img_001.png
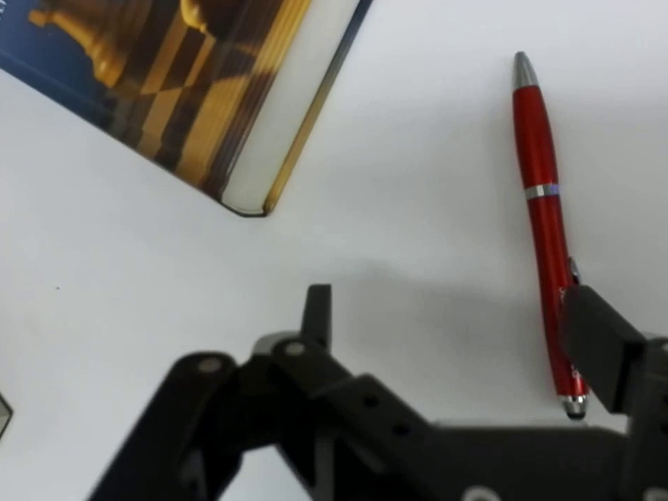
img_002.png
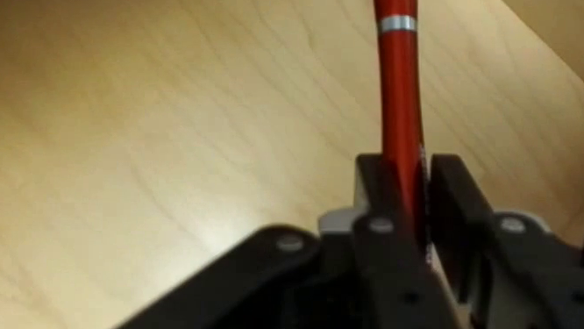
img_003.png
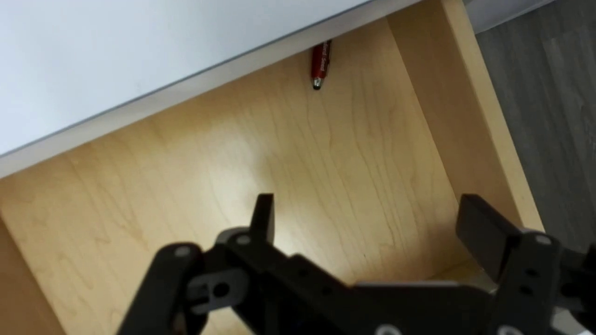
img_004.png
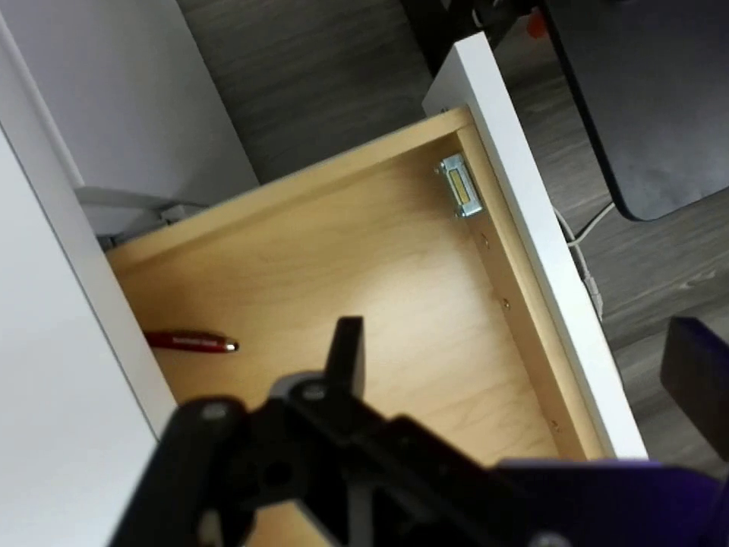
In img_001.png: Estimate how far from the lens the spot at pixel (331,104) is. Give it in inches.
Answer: The camera sees the spot at pixel (331,104) at a depth of 9.2 in.
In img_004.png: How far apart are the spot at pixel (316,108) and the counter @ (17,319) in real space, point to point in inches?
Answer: The distance from the spot at pixel (316,108) to the counter @ (17,319) is 34.6 in.
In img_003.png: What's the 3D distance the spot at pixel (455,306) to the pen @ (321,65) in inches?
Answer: The vector from the spot at pixel (455,306) to the pen @ (321,65) has a length of 8.6 in.
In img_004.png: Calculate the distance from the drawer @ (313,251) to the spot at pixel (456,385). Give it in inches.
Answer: The segment joining the drawer @ (313,251) and the spot at pixel (456,385) has a length of 6.0 in.
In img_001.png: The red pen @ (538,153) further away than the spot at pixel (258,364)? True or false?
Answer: true
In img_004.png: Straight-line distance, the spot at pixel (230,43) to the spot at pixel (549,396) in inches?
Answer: Measured point to point, the spot at pixel (230,43) and the spot at pixel (549,396) are 36.7 in apart.
